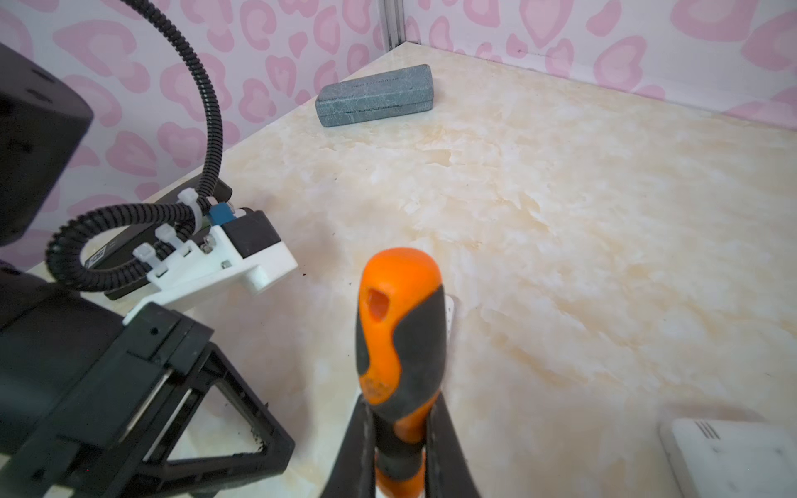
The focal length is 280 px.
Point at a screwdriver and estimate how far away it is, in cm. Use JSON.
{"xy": [402, 313], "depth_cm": 5.8}
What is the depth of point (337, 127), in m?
0.40
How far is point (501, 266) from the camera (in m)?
0.23
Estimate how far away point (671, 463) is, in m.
0.15
